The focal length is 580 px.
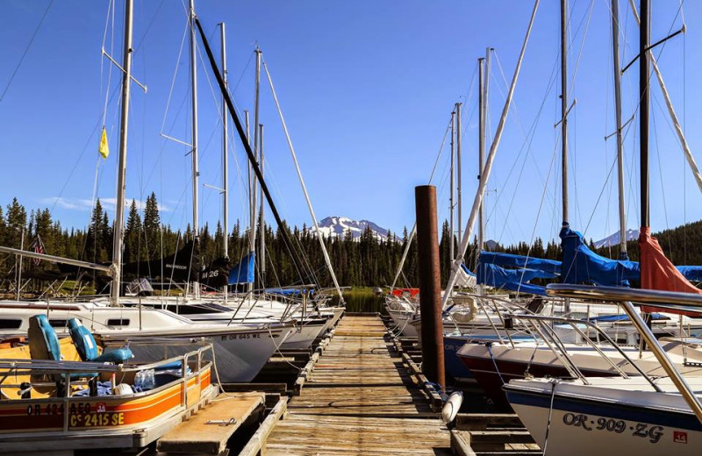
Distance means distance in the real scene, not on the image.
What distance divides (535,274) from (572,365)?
1448 centimetres

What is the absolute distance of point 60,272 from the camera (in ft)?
62.8

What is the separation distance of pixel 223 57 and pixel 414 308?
49.6 ft

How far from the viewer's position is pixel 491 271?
21.0 m

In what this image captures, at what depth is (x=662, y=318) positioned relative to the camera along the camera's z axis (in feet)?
60.2

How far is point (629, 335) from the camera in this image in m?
16.2

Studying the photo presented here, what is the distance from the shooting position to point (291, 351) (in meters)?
19.4

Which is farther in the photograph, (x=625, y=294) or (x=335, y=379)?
(x=335, y=379)

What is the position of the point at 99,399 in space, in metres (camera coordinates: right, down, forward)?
(-3.05, 2.08, 7.02)

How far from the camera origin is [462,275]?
24469mm

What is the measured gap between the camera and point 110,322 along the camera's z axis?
14484mm

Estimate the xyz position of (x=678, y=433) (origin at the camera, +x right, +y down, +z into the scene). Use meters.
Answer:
(3.71, 2.33, 6.56)

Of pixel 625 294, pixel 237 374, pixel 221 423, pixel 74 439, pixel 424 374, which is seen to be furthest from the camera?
pixel 237 374

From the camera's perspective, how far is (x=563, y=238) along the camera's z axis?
1593cm

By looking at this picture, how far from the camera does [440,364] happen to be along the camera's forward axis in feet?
37.6

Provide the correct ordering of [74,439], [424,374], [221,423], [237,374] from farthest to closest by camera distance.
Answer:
[237,374]
[424,374]
[221,423]
[74,439]

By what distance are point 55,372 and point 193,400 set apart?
252cm

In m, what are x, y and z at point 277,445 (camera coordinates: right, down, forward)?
(-1.04, 3.08, 8.20)

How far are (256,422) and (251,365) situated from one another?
14.9ft

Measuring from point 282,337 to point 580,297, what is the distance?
466 inches

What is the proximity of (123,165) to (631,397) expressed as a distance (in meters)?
13.3

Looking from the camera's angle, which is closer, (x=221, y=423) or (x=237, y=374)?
(x=221, y=423)

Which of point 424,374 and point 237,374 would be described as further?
point 237,374
